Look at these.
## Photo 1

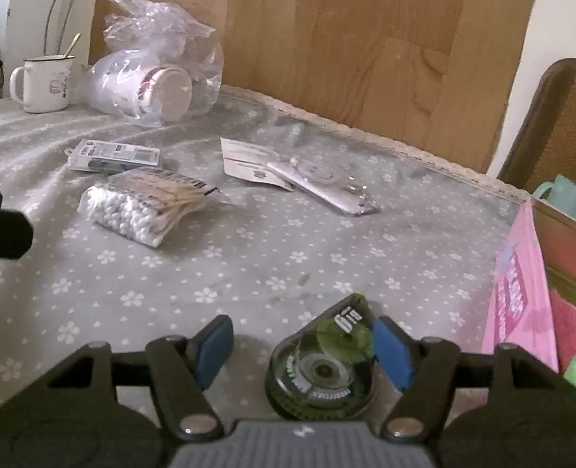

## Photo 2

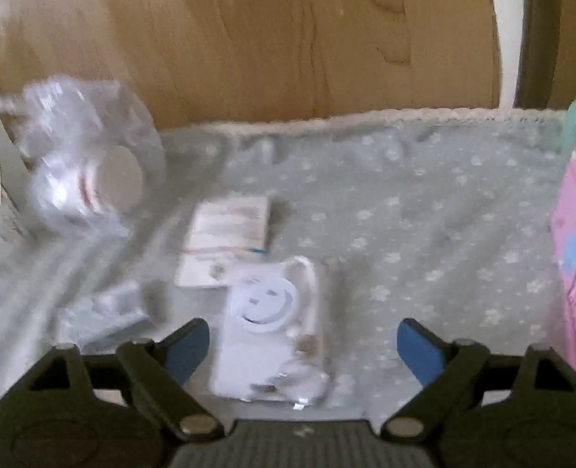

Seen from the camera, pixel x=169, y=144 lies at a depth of 0.395 m.
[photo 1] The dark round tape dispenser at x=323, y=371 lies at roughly 0.122 m from the camera.
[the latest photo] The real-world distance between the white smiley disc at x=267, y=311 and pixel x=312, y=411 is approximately 0.075 m.
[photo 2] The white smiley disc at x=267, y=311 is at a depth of 0.227 m.
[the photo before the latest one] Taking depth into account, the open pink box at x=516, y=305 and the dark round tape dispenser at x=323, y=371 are 0.116 m apart.
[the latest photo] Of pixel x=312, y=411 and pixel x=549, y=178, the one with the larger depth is pixel x=549, y=178.
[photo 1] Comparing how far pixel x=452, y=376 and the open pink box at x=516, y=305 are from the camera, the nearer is pixel x=452, y=376.
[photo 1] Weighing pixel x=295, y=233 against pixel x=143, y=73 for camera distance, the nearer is pixel x=295, y=233.
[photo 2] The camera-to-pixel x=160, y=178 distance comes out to 0.369 m.
